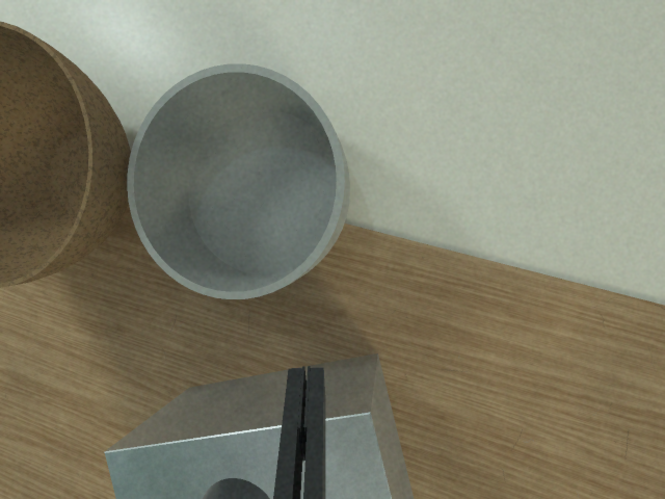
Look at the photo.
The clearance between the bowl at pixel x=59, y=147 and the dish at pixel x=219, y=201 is 7 millimetres.
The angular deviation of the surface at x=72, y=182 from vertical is 90 degrees.
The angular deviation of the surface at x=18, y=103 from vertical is 35 degrees.
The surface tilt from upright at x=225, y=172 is 90 degrees.
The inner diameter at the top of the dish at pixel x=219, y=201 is 104 millimetres.
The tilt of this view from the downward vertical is 11 degrees.
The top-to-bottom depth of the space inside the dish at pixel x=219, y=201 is 41 millimetres.
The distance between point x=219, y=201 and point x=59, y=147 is 127 millimetres.
